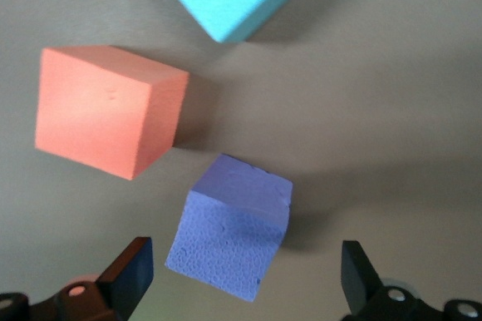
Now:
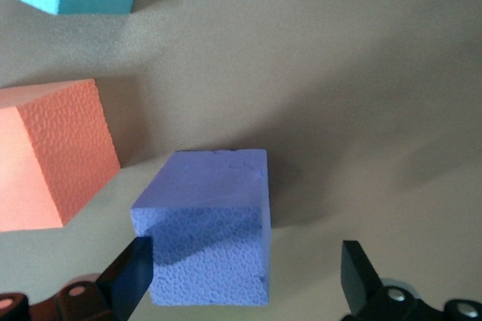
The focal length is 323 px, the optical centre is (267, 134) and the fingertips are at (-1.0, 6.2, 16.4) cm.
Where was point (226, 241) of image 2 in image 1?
[247, 242]
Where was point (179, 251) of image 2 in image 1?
[208, 235]
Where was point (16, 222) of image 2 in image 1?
[97, 160]
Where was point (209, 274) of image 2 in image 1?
[220, 261]
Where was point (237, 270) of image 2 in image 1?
[243, 267]
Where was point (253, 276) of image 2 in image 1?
[253, 276]
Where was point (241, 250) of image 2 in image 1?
[255, 254]
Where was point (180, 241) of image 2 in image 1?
[213, 228]
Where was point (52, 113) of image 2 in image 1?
[161, 93]
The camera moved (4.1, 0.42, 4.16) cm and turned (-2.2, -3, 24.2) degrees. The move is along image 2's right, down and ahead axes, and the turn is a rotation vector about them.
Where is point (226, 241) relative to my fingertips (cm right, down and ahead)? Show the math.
Same point in image 1: (247, 242)
Lens distortion: small
Corrected for the turn = (247, 242) rotated by (2.2, 3, -24.2) degrees = (307, 224)
Disparity in x = 307 - 226 = 81 px
Pixels from centre = 307 - 267 = 40 px
Depth = (focal length × move right - pixels from centre × move ahead) / disparity = (323 × 4.1 - 40 × 4.16) / 81 = (1324.3 - 166.4) / 81 = 1157.9 / 81 = 14.3 cm
Right of the camera = (x - centre x) × depth / focal length = (226 - 267) × 14.3 / 323 = -1.8 cm
Down from the camera = (y - centre y) × depth / focal length = (241 - 134) × 14.3 / 323 = 4.7 cm
Offset = (right, down, depth) - fingertips = (-1.8, 4.7, 14.3) - (-1.0, 6.2, 16.4) = (-0.8, -1.5, -2.1) cm
Between the fingers? maybe
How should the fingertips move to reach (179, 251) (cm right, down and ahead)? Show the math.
Same point in image 1: (208, 235)
Lens distortion: small
Corrected for the turn = (208, 235) rotated by (2.2, 3, -24.2) degrees = (269, 233)
Disparity in x = 269 - 179 = 90 px
Pixels from centre = 269 - 267 = 2 px
Depth = (focal length × move right - pixels from centre × move ahead) / disparity = (323 × 4.1 - 2 × 4.16) / 90 = (1324.3 - 8.32) / 90 = 1315.98 / 90 = 14.6 cm
Right of the camera = (x - centre x) × depth / focal length = (179 - 267) × 14.6 / 323 = -4.0 cm
Down from the camera = (y - centre y) × depth / focal length = (251 - 134) × 14.6 / 323 = 5.3 cm
Offset = (right, down, depth) - fingertips = (-4.0, 5.3, 14.6) - (-1.0, 6.2, 16.4) = (-3.0, -0.9, -1.8) cm
Between the fingers? maybe
